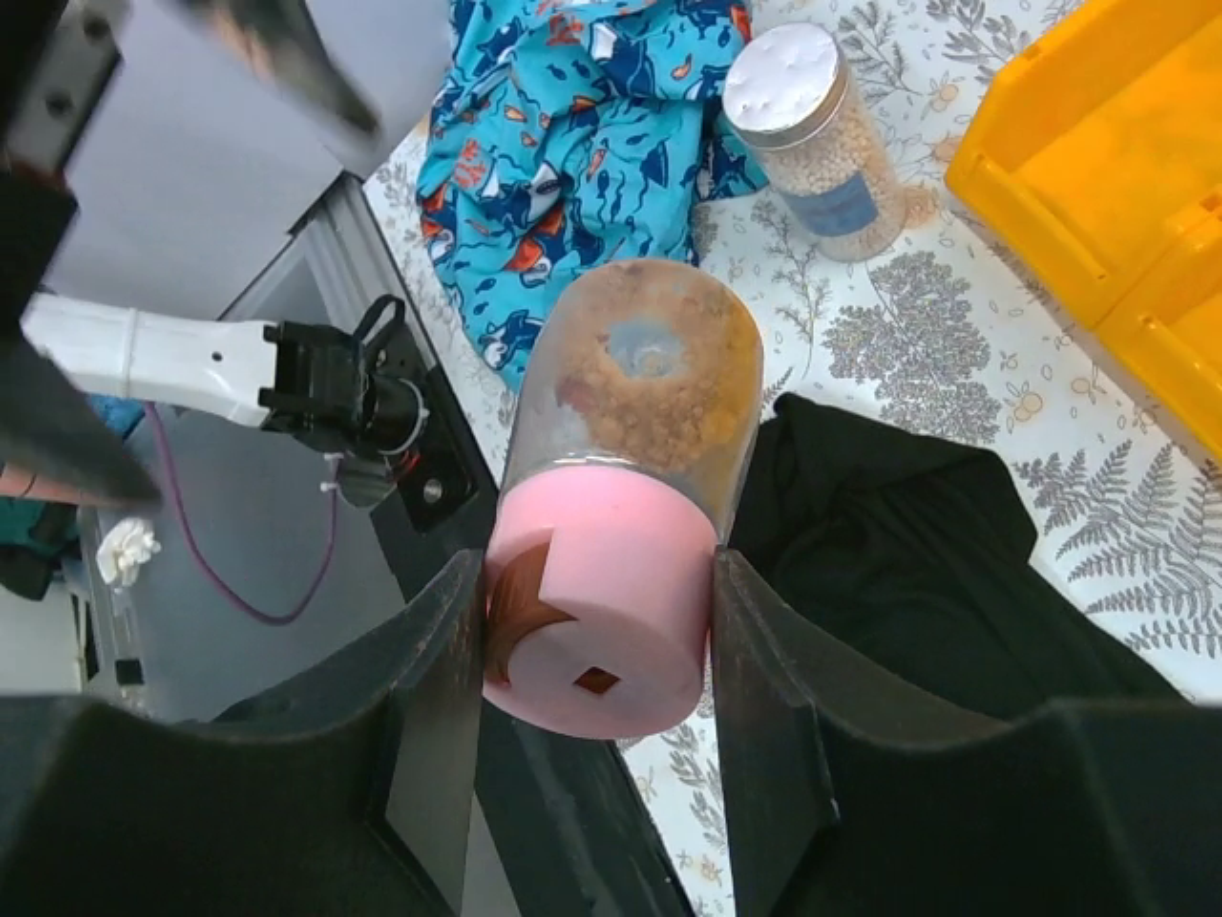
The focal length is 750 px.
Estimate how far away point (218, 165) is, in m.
0.700
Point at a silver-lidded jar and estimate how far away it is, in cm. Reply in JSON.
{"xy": [795, 106], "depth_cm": 34.0}
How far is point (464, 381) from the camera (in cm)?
62.6
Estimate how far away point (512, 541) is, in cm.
13.9
